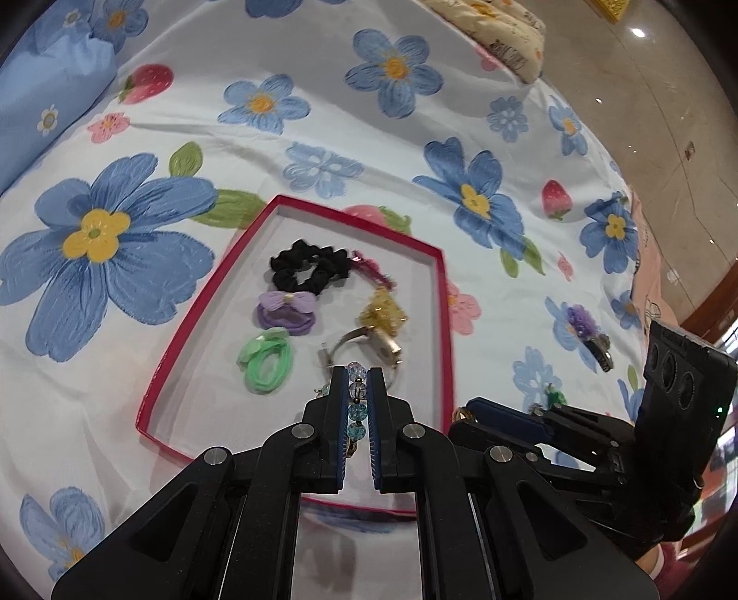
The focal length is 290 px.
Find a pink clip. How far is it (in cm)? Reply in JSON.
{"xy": [365, 265], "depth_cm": 29.9}
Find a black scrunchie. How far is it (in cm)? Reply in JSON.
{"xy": [331, 263], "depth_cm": 26.7}
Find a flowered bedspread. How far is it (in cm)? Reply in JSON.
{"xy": [367, 109], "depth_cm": 40.2}
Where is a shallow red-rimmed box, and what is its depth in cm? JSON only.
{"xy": [196, 405], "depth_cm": 16.6}
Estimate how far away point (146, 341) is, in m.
0.172
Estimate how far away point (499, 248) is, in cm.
45.1
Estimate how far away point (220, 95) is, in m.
0.331
